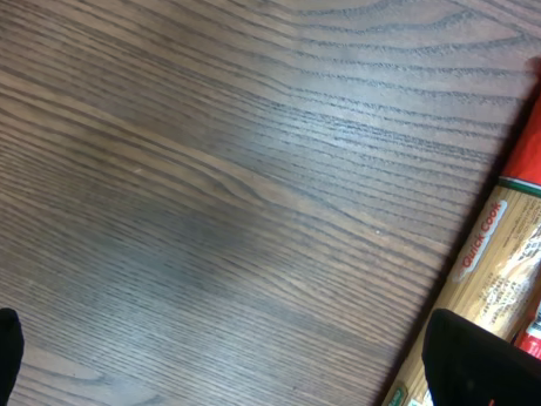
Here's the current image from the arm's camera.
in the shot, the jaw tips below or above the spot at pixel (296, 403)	Above.
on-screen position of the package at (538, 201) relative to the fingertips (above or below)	Above.
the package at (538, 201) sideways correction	167 millimeters to the right.
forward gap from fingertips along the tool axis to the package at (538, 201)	105 millimeters.
